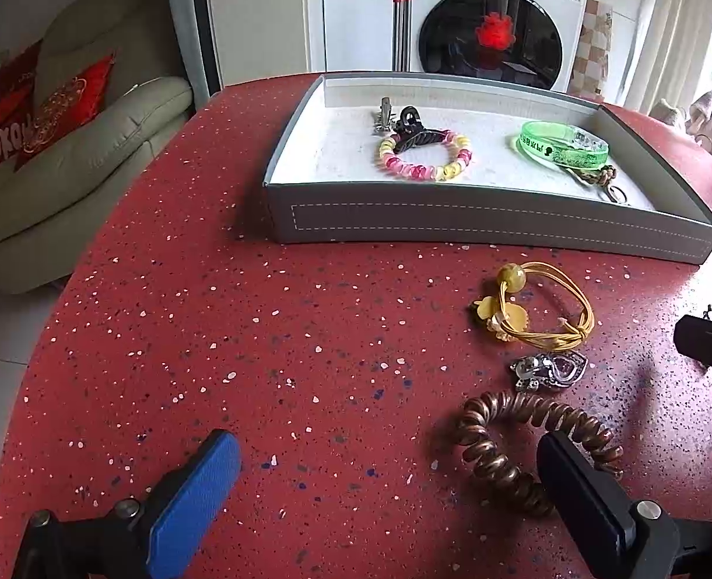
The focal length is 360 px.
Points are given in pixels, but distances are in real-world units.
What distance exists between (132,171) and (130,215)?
0.650 metres

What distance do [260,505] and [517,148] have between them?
288 millimetres

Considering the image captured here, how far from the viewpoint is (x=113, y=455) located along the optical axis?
4.59 inches

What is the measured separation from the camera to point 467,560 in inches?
3.40

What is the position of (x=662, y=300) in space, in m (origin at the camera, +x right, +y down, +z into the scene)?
(0.175, 0.001, 0.151)

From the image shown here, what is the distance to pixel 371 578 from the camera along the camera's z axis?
85 mm

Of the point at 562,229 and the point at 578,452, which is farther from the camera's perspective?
the point at 562,229

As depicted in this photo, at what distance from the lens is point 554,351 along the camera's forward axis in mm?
126

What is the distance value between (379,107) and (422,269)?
219mm

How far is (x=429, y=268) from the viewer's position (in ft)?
0.560

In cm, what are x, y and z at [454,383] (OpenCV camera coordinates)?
(3.7, 3.5, 13.0)

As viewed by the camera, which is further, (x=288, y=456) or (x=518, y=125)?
(x=518, y=125)

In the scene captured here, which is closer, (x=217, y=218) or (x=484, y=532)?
(x=484, y=532)

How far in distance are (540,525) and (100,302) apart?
244mm

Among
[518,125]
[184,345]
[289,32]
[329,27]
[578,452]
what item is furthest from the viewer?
[329,27]

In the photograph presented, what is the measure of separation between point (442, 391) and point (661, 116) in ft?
3.378

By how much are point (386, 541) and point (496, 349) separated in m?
0.086

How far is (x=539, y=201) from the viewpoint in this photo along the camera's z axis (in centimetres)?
15.5

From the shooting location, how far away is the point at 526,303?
154mm

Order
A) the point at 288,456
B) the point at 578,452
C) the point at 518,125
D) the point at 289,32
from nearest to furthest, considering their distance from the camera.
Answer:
the point at 578,452
the point at 288,456
the point at 518,125
the point at 289,32

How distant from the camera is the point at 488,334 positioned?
0.144m

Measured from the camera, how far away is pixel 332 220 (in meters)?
0.174

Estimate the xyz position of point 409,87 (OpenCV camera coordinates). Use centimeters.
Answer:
(4.6, -19.4, 30.4)
